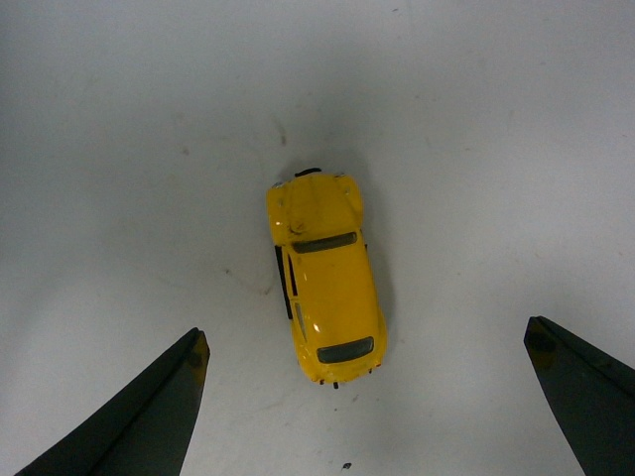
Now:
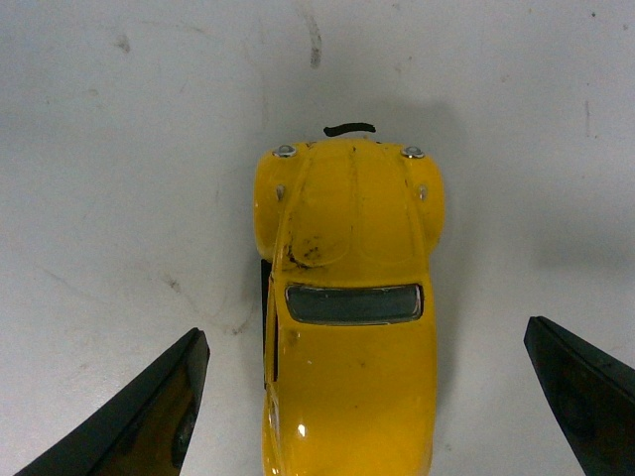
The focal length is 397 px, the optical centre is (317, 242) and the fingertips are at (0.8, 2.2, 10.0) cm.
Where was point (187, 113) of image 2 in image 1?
[223, 179]
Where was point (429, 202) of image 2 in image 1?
[351, 195]
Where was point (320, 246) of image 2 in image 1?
[304, 222]
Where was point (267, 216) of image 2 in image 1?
[275, 216]
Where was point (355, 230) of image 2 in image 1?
[319, 213]
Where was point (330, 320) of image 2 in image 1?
[315, 250]
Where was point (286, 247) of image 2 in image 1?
[287, 226]
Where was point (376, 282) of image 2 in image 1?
[334, 234]
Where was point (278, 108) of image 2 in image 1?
[269, 168]
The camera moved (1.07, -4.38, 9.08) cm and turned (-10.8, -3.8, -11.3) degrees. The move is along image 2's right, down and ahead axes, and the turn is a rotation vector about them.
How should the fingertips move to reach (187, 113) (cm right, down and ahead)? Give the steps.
Match in image 1: (223, 179)
Lens distortion: small
Without the rotation = (223, 179) rotated by (10.8, 3.8, 11.3) degrees = (268, 85)
Shift in x = 268 - 187 = 81 px
Pixels from centre = 268 - 317 = -49 px
Depth = (focal length · move right - pixels from centre · move ahead) / shift = (397 · 1.07 - (-49) · 9.08) / 81 = (424.79 - (-444.92)) / 81 = 869.71 / 81 = 10.7 cm
Right of the camera = (x - centre x) · depth / focal length = (187 - 317) · 10.7 / 397 = -3.5 cm
Down from the camera = (y - centre y) · depth / focal length = (113 - 242) · 10.7 / 397 = -3.5 cm
Offset = (right, down, depth) - fingertips = (-3.5, -3.5, 10.7) - (0.8, 2.2, 10.0) = (-4.3, -5.7, 0.7) cm
Between the fingers? no
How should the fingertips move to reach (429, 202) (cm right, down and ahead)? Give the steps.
Match in image 1: (351, 195)
Lens distortion: small
Without the rotation = (351, 195) rotated by (10.8, 3.8, 11.3) degrees = (396, 127)
Shift in y = 127 - 202 = -75 px
Pixels from centre = 127 - 242 = -115 px
Depth = (focal length · move down - pixels from centre · move ahead) / shift = (397 · (-4.38) - (-115) · 9.08) / (-75) = (-1738.86 - (-1044.2)) / (-75) = -694.66 / (-75) = 9.3 cm
Right of the camera = (x - centre x) · depth / focal length = (429 - 317) · 9.3 / 397 = 2.6 cm
Down from the camera = (y - centre y) · depth / focal length = (202 - 242) · 9.3 / 397 = -0.9 cm
Offset = (right, down, depth) - fingertips = (2.6, -0.9, 9.3) - (0.8, 2.2, 10.0) = (1.8, -3.1, -0.7) cm
Between the fingers? no
